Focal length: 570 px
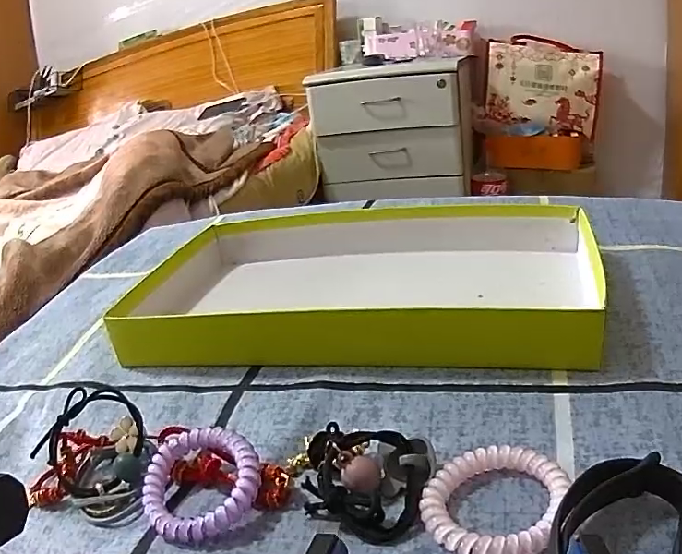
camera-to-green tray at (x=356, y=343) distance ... 27.2 cm
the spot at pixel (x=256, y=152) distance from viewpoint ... 141.3 cm
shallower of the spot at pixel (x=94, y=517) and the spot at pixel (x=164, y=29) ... The spot at pixel (x=94, y=517)
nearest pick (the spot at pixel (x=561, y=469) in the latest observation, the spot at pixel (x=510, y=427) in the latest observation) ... The spot at pixel (x=561, y=469) in the latest observation
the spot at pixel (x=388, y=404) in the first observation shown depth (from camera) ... 24.6 cm
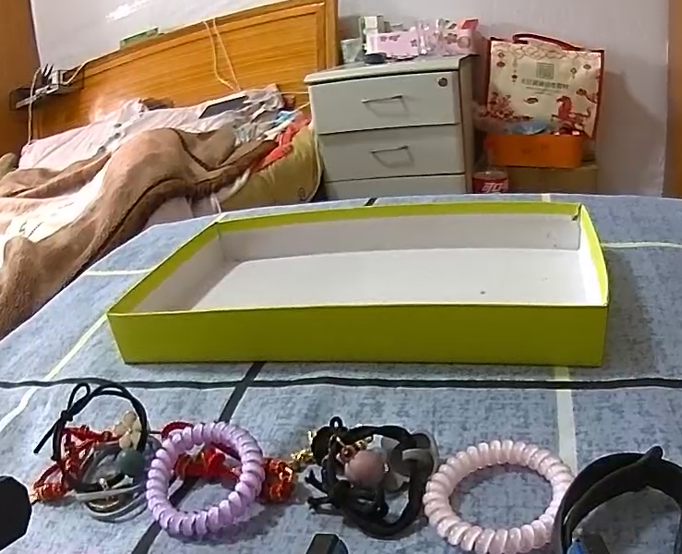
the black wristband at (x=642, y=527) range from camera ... 15.7 cm
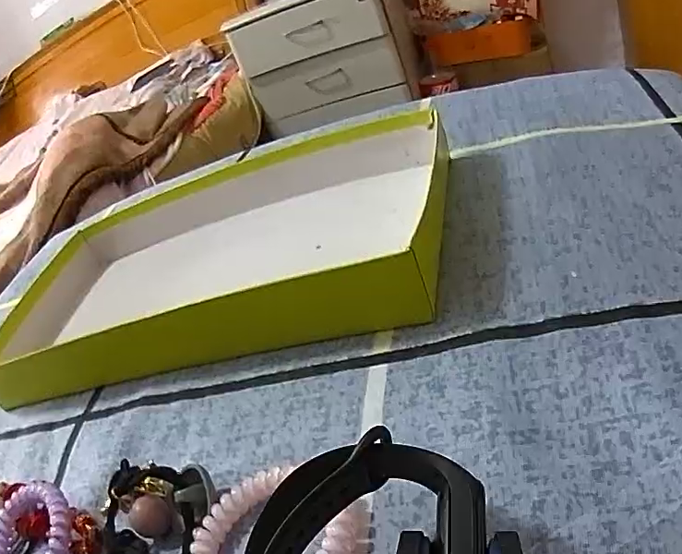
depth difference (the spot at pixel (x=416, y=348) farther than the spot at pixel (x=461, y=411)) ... 3.1 cm
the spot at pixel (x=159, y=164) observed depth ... 113.6 cm
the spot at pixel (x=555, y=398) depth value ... 16.0 cm
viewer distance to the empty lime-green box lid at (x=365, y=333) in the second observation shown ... 27.1 cm
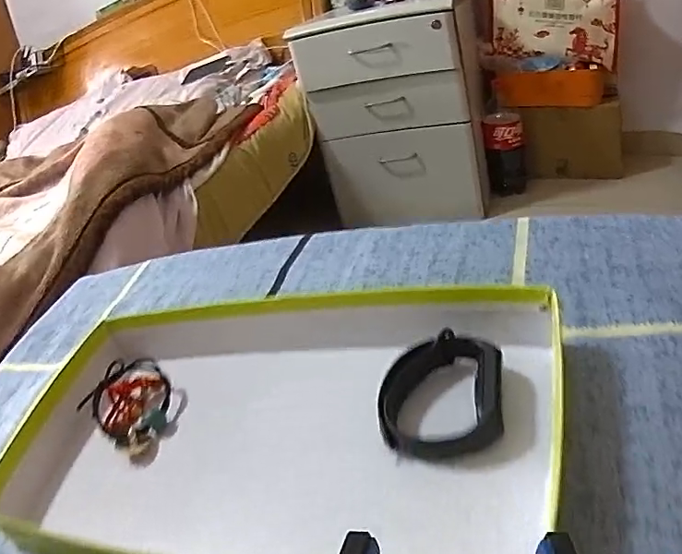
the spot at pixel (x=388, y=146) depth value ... 138.3 cm
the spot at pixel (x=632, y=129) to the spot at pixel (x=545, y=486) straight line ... 167.9 cm
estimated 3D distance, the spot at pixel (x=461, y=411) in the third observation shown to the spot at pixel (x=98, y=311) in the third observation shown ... 26.3 cm
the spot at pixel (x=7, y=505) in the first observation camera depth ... 13.9 cm
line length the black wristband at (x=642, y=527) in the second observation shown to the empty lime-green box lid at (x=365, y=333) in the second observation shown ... 15.4 cm
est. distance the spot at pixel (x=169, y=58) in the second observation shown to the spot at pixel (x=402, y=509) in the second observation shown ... 211.6 cm
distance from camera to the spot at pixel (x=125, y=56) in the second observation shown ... 203.3 cm
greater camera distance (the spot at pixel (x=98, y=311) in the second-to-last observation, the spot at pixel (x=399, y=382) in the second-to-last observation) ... The spot at pixel (x=98, y=311) in the second-to-last observation
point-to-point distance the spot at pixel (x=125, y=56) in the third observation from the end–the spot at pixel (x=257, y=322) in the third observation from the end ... 214.3 cm
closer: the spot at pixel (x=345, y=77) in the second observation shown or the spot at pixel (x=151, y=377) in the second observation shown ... The spot at pixel (x=151, y=377) in the second observation shown
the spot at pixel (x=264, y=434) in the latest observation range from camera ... 26.1 cm
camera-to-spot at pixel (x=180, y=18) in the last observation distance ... 174.3 cm
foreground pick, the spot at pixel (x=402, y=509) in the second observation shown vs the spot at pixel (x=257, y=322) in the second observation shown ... The spot at pixel (x=402, y=509) in the second observation shown
